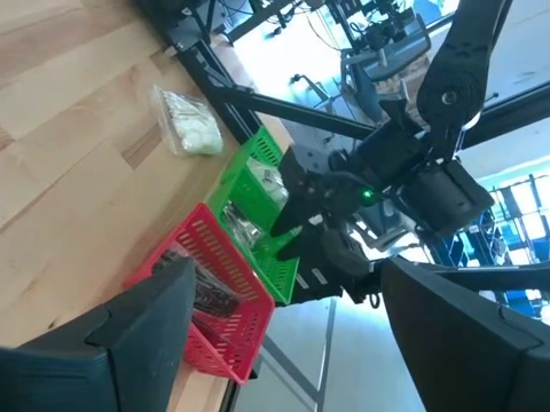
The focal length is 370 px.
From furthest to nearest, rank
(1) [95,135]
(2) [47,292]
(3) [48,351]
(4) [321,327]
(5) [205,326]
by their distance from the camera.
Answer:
(4) [321,327], (5) [205,326], (1) [95,135], (2) [47,292], (3) [48,351]

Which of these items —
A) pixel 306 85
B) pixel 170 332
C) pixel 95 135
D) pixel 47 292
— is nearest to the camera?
pixel 170 332

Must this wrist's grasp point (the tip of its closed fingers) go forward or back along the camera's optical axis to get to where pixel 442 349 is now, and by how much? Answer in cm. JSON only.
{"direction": "back", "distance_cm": 3.2}

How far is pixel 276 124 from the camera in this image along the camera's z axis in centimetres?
74.7

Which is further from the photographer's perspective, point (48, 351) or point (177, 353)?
point (177, 353)

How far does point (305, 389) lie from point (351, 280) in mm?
1524

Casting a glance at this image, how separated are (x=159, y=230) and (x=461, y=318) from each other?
0.366m

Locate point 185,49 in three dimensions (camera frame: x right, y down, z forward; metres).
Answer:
(-0.128, -0.222, 0.522)

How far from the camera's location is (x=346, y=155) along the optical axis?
41.2 centimetres

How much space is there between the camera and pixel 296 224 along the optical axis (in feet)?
1.464

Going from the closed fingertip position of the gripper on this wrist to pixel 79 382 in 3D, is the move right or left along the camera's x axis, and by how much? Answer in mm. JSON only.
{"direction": "left", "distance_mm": 32}

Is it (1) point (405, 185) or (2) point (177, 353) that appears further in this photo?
(1) point (405, 185)

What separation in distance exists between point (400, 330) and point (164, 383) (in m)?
0.059

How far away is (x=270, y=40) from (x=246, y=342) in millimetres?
3279

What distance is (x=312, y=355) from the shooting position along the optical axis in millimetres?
2184

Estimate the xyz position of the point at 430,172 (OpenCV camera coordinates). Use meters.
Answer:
(0.152, -0.033, 0.370)

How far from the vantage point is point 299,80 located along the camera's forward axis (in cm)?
350.2

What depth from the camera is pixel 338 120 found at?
1.810ft

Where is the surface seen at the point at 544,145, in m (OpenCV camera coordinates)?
(3.002, -0.671, 4.216)

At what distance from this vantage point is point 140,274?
318mm

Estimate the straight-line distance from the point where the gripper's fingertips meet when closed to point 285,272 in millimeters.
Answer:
392

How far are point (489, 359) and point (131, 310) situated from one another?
6.5cm

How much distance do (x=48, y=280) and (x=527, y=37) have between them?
16.009ft

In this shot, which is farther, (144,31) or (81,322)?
(144,31)

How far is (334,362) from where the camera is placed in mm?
2361

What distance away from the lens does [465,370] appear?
0.072m

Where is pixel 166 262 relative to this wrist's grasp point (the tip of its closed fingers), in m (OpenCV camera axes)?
(-0.112, 0.035, 0.248)
